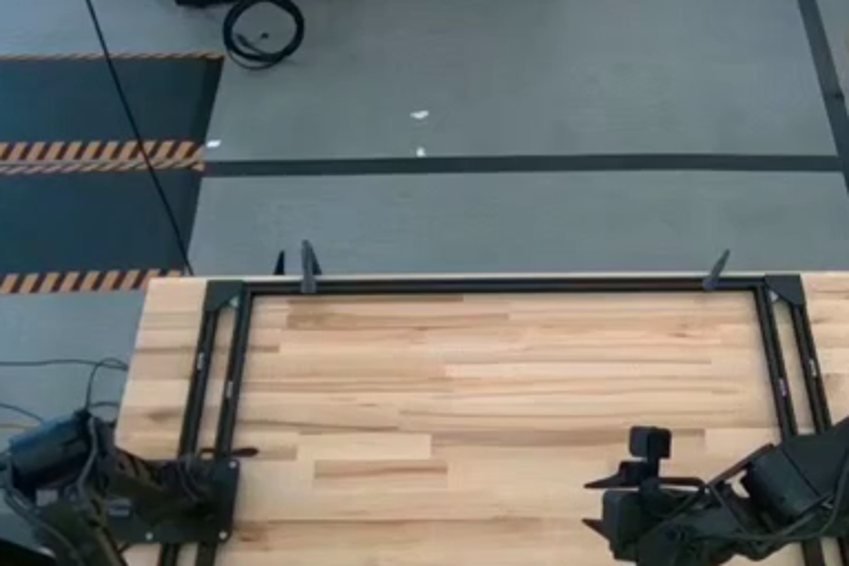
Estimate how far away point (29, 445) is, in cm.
64.9
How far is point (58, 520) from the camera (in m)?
0.607
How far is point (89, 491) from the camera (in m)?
0.636
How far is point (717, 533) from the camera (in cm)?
60.7
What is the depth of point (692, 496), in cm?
70.8
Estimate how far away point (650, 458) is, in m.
0.740
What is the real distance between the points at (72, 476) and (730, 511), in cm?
61.8
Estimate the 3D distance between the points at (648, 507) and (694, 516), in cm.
6.9
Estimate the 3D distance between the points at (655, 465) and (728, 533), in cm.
14.9
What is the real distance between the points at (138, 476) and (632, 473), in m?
0.549
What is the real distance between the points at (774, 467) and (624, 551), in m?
0.164
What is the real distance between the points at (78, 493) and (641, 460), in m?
0.533
